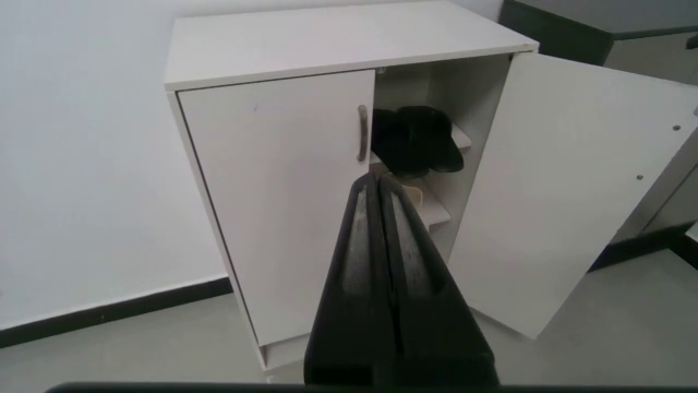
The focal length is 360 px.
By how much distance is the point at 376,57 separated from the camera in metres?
0.474

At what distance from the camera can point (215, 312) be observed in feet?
3.572

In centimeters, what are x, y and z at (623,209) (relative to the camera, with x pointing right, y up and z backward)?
(45.8, -1.3, -59.2)

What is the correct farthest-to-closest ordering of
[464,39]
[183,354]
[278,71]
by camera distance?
1. [183,354]
2. [464,39]
3. [278,71]

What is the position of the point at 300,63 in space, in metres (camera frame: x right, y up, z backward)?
(-0.060, 0.173, -0.451)

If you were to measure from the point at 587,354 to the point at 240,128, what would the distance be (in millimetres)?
1189

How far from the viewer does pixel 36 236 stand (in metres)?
0.825

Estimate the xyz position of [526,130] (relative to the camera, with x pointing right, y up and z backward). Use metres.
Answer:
(0.306, 0.121, -0.614)

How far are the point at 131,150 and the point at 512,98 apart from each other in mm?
755

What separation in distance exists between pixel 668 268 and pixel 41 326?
79.86 inches

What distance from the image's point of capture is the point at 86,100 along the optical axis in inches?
26.66

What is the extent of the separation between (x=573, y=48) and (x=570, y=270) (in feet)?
1.396

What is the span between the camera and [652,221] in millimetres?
1153

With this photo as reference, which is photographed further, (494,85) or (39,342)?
(39,342)

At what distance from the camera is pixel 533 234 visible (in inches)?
28.22

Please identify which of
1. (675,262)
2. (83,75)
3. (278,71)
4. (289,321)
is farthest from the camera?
(675,262)

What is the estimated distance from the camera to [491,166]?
689mm

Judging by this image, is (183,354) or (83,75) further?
(183,354)

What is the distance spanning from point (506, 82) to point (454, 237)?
1.317ft

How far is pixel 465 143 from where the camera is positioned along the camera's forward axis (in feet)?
2.434

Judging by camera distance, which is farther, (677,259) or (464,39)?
(677,259)

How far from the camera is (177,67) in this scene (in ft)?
1.437

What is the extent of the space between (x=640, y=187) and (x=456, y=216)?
36.6 cm
